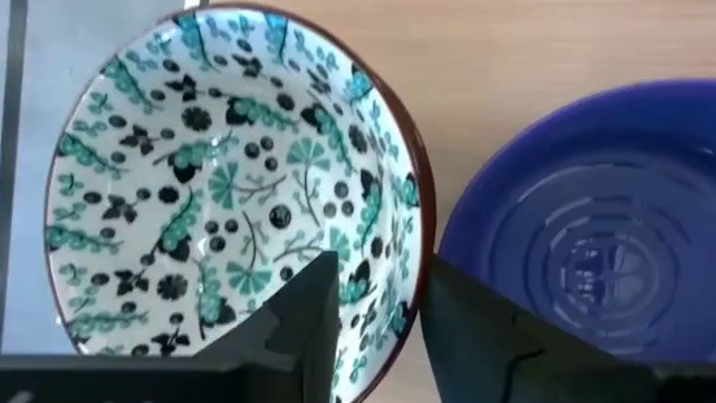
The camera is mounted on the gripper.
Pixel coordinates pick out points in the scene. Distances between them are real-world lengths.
Pixel (426, 40) and pixel (490, 325) are 5.9 in apart.
Subtracting the depth of pixel (490, 325) from that of pixel (350, 27) gives 5.0 in.
The depth at pixel (627, 402) is 1.6 in.
